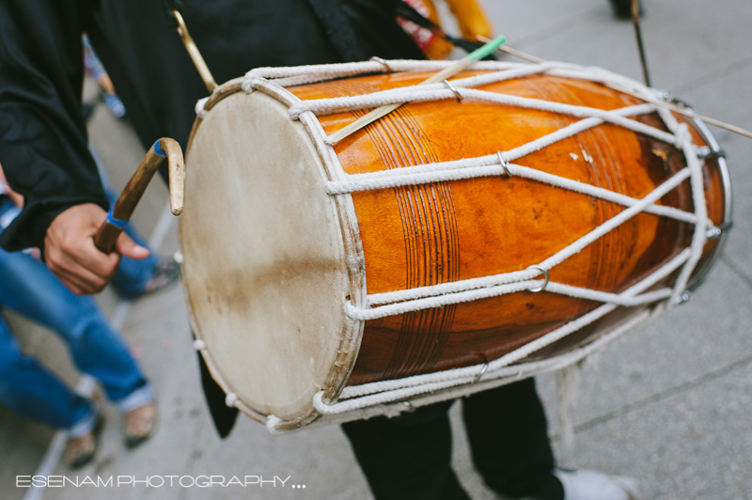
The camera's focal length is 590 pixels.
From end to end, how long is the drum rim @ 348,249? around 31.9 centimetres
